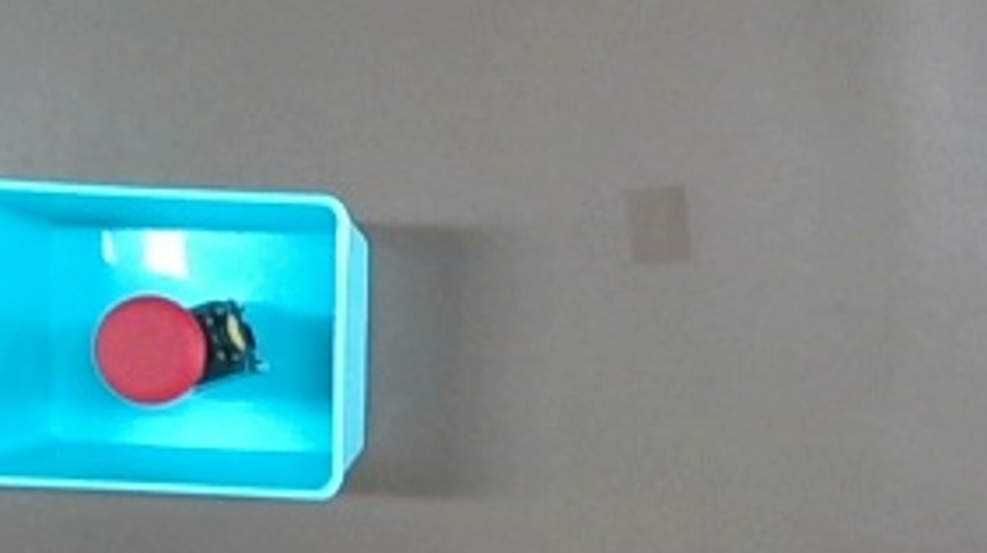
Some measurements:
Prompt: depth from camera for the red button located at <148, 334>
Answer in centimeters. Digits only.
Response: 47.1

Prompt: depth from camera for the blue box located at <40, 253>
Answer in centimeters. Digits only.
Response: 53.3

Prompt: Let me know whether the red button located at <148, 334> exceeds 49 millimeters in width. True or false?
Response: false

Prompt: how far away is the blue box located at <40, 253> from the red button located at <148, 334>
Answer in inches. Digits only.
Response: 3.9

